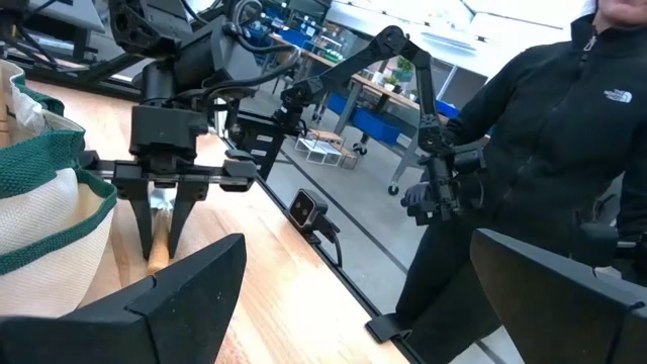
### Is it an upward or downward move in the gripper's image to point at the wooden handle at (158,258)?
Down.

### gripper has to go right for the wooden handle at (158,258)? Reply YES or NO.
NO.

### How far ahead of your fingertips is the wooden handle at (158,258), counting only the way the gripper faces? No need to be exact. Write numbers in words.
One hundred sixty-five millimetres.

